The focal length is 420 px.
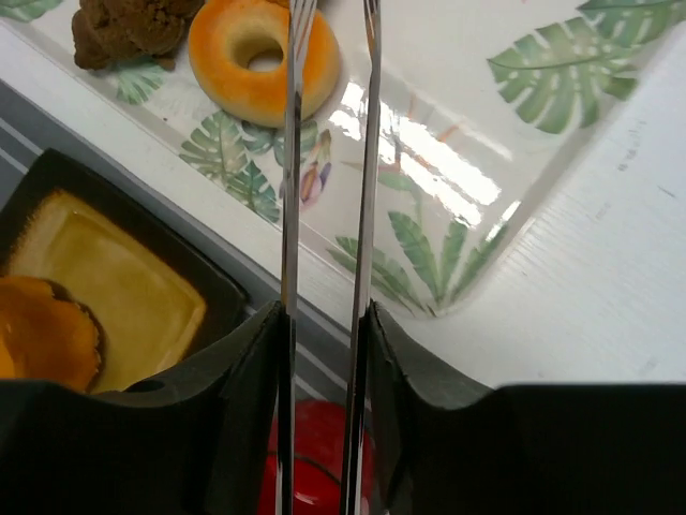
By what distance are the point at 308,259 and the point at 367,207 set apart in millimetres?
55

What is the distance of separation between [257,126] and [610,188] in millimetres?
237

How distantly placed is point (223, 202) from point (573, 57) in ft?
0.824

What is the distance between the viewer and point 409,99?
0.275m

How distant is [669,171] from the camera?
257mm

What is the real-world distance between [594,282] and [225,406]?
0.877 feet

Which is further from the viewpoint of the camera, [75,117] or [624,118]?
[75,117]

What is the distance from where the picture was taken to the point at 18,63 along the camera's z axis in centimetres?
33.0

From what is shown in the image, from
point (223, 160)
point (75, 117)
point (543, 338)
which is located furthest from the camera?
point (75, 117)

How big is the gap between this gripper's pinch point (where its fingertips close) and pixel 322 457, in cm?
11.9

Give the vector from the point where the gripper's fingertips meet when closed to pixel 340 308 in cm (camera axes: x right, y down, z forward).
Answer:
(0.4, 1.5, 14.9)

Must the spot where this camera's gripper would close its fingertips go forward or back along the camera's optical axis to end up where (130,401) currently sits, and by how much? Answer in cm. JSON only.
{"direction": "back", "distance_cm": 9.0}

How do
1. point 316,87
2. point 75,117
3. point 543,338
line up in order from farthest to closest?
point 75,117
point 543,338
point 316,87

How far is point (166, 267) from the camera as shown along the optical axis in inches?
11.84

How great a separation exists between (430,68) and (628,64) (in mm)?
119

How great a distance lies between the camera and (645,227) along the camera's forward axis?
26.2cm

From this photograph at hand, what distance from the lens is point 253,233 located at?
1.004ft

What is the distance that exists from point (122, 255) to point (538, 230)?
0.977 ft

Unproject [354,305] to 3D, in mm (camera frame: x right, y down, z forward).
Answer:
(8, 29, 296)

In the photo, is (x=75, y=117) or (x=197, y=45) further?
(x=75, y=117)

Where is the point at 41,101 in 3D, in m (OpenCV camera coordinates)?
(-0.240, -0.129, 0.329)

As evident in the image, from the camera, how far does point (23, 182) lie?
1.012ft

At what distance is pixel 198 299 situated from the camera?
29.8cm

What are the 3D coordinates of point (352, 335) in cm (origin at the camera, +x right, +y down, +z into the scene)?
(0.6, 4.9, 28.9)

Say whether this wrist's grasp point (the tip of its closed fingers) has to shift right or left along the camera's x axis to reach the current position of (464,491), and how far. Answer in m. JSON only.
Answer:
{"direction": "right", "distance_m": 0.020}

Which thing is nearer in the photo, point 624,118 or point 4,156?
point 624,118

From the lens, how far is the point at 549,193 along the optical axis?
262mm
